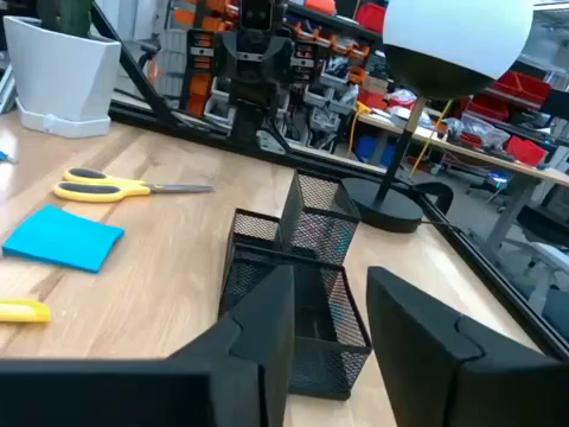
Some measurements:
Q: How far is the spot at column 21, row 216 from me, looking through this camera in millimeters? Roughly is fine. Just the number.
A: 368
Q: which is deeper the spot at column 472, row 220 or the spot at column 24, row 257
A: spot at column 472, row 220
Q: From the camera, how far is the spot at column 524, row 116 in millimeters? Roughly is fine. Just the number.
A: 3734
Q: i need the depth for the spot at column 494, row 293
Report lengths in millimeters. Roughly is fine. Just the number.
A: 503
Q: closer to camera: the spot at column 112, row 192 or the spot at column 49, row 70?
A: spot at column 112, row 192
